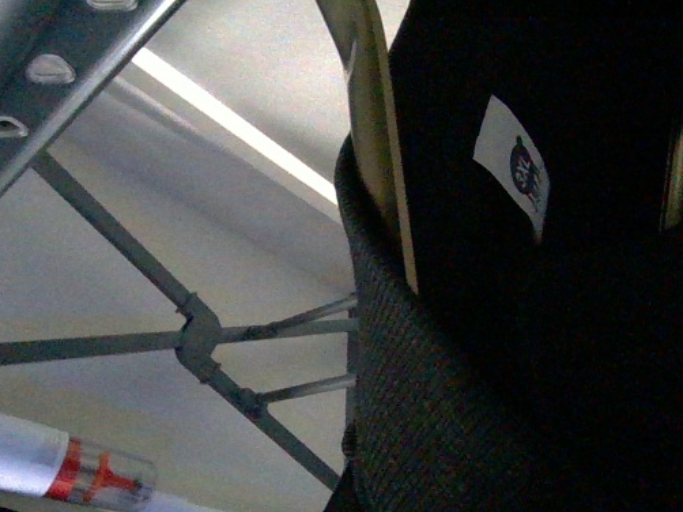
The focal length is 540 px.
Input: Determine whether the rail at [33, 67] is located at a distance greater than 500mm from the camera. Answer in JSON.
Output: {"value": false}
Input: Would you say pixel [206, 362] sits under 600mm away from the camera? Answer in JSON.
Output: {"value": false}
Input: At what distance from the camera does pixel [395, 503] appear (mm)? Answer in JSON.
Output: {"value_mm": 62}
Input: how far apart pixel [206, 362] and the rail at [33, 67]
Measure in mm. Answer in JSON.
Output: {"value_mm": 948}
